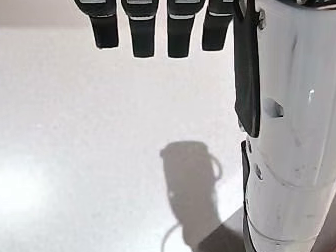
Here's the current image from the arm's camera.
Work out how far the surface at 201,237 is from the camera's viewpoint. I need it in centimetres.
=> roughly 55.3 cm
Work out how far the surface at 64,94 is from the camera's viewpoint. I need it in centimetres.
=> roughly 64.1 cm
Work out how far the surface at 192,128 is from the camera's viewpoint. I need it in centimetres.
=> roughly 60.4 cm
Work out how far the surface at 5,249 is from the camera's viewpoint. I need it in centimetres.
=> roughly 56.9 cm
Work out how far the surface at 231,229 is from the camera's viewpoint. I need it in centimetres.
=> roughly 55.4 cm
